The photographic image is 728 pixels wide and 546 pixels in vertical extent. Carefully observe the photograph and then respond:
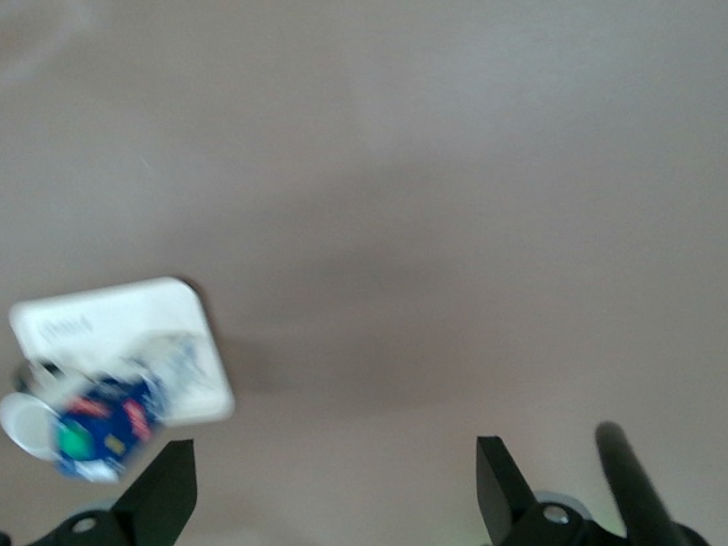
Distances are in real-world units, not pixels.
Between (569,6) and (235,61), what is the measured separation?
379 millimetres

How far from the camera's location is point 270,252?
637 mm

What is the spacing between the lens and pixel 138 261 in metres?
0.672

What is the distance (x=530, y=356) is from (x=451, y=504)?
0.890 feet

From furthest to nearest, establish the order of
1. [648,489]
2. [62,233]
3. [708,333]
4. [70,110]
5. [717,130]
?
1. [62,233]
2. [70,110]
3. [708,333]
4. [717,130]
5. [648,489]

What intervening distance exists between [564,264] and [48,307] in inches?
28.95

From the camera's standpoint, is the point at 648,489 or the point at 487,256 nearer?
the point at 648,489

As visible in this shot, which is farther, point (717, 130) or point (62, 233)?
point (62, 233)

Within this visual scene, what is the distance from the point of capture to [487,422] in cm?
66.5

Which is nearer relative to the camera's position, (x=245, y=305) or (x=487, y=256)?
(x=487, y=256)

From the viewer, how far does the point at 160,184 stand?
2.073 ft

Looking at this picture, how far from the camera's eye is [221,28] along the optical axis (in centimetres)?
56.0

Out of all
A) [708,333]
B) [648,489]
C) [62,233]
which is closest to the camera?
[648,489]

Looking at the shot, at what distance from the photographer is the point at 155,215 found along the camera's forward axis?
64.7 centimetres

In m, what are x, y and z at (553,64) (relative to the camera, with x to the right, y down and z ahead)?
(0.208, -0.228, 0.517)

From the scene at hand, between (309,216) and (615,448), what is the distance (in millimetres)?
470

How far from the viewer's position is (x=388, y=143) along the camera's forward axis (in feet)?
1.872

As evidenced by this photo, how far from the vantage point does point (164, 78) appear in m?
0.588

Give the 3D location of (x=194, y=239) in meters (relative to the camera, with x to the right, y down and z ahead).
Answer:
(-0.231, -0.045, 0.649)

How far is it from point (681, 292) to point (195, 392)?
0.675 meters

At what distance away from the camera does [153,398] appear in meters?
0.591

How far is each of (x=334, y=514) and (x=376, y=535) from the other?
7.5cm

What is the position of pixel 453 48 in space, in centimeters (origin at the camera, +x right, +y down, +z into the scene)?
(10.0, -25.0, 52.8)
